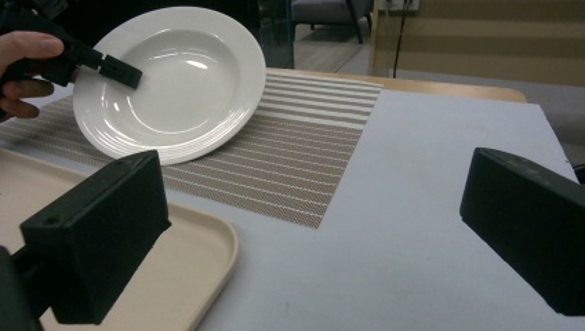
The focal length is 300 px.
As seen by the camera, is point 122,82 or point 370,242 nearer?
point 370,242

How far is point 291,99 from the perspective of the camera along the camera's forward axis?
40.8cm

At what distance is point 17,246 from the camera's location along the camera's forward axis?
0.219 meters

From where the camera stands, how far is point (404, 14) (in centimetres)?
133.3

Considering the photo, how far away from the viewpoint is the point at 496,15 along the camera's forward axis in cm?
122.1

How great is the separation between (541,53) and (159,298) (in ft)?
5.326

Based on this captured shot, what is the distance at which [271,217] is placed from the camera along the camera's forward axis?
232 mm

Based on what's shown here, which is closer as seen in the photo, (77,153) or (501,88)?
(77,153)

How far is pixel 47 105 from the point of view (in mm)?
439

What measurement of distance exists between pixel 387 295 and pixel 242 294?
8.6cm

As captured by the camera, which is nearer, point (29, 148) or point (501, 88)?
point (29, 148)

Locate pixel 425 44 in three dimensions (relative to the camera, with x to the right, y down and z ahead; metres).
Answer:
(0.612, -0.552, 1.366)

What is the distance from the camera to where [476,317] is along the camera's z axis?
16.0 centimetres

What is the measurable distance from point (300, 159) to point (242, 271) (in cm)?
12.9

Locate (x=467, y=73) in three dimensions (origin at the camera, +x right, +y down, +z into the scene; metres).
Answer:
(0.805, -0.421, 1.370)

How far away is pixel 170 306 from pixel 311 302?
0.082 m

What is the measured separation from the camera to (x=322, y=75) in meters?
0.512
